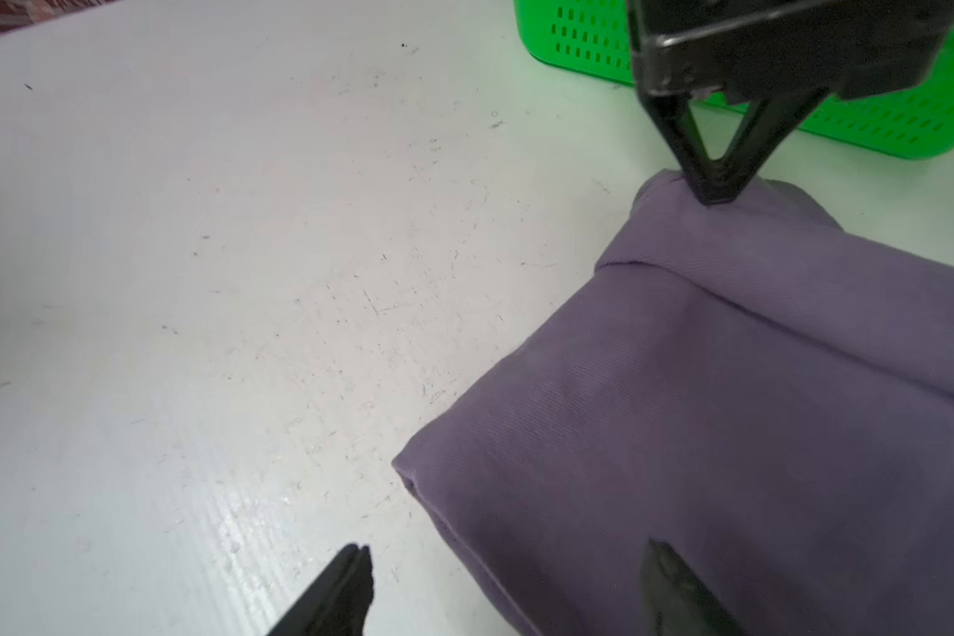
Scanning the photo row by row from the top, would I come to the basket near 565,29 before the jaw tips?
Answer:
Yes.
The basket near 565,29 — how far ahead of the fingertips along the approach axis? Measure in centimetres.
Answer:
26.8 cm in the pointing direction.
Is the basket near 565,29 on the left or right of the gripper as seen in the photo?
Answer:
Right.
